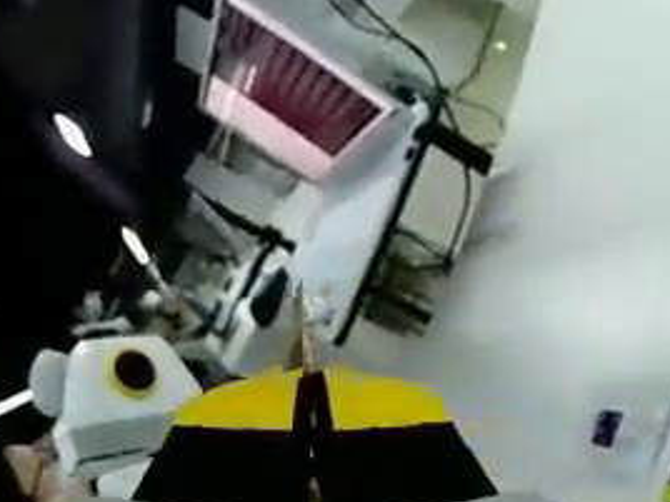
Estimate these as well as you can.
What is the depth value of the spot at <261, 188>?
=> The camera is 555.8 cm from the spot at <261, 188>.
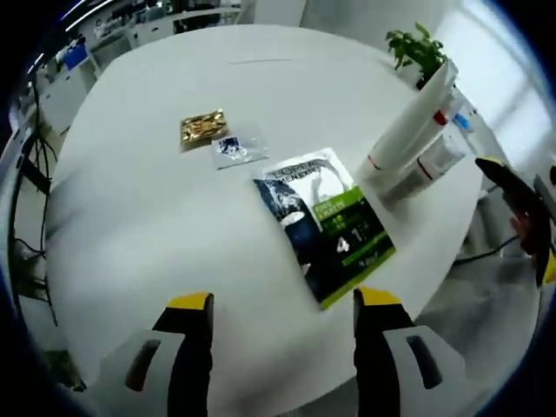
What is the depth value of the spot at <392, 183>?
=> The camera is 19.7 cm from the spot at <392, 183>.
